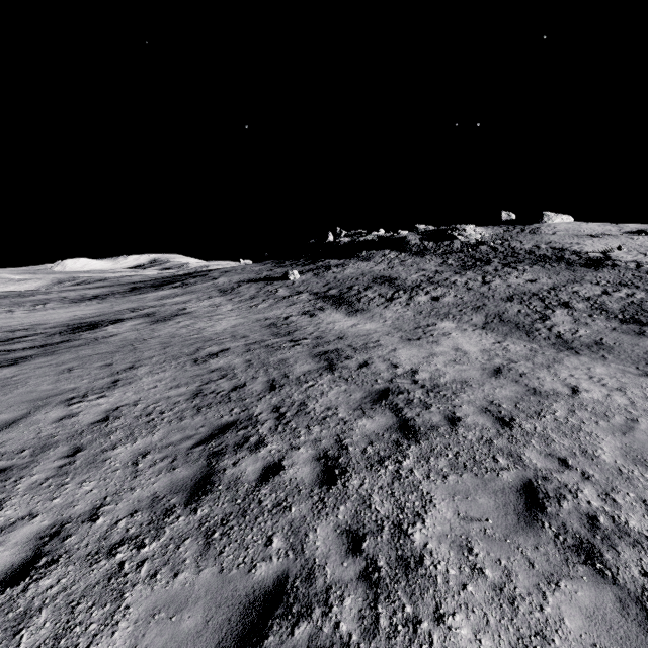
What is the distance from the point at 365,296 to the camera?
24.7m

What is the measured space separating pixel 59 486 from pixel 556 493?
8103 millimetres

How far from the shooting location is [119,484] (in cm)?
554

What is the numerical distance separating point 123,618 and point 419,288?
24.6 meters

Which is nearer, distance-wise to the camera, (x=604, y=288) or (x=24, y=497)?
(x=24, y=497)

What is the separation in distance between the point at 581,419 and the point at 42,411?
1288cm

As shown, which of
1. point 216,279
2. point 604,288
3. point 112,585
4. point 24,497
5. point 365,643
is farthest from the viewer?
point 216,279

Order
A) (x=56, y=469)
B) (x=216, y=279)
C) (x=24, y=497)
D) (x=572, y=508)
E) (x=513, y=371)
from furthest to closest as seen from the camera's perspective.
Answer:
(x=216, y=279), (x=513, y=371), (x=56, y=469), (x=24, y=497), (x=572, y=508)

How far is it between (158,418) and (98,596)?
4.47 metres

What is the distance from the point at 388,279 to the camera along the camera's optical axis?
2989cm

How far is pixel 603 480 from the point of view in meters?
5.27

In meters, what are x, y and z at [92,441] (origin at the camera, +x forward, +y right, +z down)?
(6.84, -4.88, 2.49)

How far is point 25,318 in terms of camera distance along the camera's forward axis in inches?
920

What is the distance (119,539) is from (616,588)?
20.1 ft

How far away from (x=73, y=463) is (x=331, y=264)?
41.6 m

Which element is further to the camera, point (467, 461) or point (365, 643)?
point (467, 461)

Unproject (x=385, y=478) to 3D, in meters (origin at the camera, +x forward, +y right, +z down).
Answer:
(5.43, 1.03, 2.59)

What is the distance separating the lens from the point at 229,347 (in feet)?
44.4

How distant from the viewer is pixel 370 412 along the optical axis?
7660 millimetres

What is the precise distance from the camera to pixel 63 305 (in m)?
29.7

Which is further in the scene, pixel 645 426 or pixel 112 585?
pixel 645 426

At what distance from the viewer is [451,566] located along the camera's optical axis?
391 centimetres

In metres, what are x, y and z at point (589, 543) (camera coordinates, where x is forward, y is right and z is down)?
(4.18, 3.43, 2.83)
